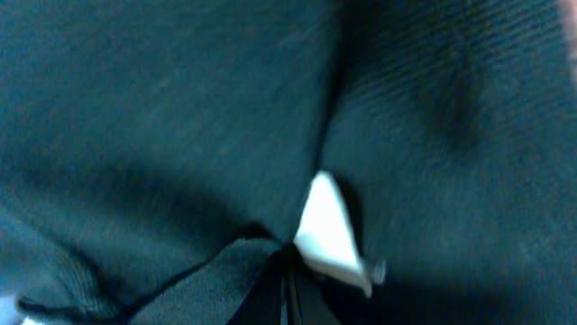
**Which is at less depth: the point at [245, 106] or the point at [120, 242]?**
The point at [245, 106].

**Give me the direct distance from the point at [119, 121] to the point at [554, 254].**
About 0.117 m.

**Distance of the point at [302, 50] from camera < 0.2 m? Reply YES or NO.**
YES.

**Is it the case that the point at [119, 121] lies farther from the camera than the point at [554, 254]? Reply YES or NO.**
YES.

